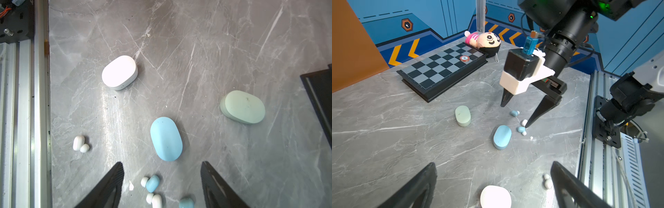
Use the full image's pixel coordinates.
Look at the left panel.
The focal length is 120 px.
the green case seen at (243, 106) gripper-relative location (cm; use signs: + is right and up and forward) ... (12.1, 0.3, 8.6)
the lone white earbud seen at (78, 143) left-right relation to gripper ... left
fingertip advance needed to reach the blue case seen at (166, 141) (cm) ... 6.2
the blue case seen at (166, 141) left/right from fingers (cm; use signs: + is right) ... 0.7
